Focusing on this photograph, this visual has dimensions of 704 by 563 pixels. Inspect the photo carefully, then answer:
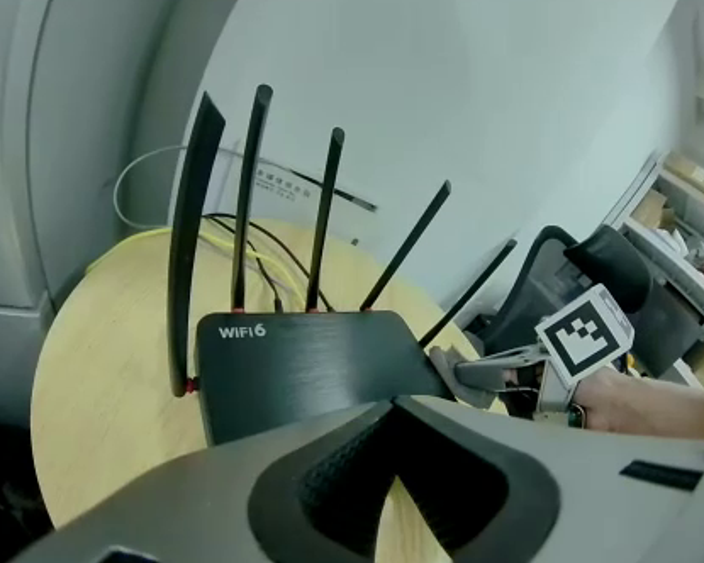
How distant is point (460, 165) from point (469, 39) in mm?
275

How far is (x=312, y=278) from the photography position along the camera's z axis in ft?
0.875

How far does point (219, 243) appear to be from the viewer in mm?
333

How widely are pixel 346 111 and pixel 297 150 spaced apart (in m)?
0.115

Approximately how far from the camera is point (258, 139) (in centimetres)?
14.7

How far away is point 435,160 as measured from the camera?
51.1cm

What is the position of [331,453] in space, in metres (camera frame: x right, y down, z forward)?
(-0.007, 0.050, 0.068)

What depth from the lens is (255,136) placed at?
0.145 meters

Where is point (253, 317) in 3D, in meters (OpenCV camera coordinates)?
(-0.092, 0.034, 0.239)

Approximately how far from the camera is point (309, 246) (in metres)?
0.467

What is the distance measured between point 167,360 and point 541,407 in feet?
1.158

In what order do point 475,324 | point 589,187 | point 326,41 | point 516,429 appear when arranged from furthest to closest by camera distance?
point 475,324 > point 589,187 > point 326,41 > point 516,429

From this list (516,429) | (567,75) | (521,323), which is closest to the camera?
(516,429)

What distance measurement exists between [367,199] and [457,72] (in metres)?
0.325

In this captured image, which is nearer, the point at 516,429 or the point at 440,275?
the point at 516,429

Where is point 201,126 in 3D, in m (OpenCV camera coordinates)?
(-0.065, -0.063, 0.092)

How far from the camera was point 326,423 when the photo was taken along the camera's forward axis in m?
0.088

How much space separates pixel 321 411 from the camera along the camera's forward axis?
0.202m

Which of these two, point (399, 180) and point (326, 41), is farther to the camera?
point (399, 180)

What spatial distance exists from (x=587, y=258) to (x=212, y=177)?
1007 mm

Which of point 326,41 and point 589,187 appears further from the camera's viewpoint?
point 589,187

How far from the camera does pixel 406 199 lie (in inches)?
22.28

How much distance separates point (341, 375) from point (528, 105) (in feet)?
2.285
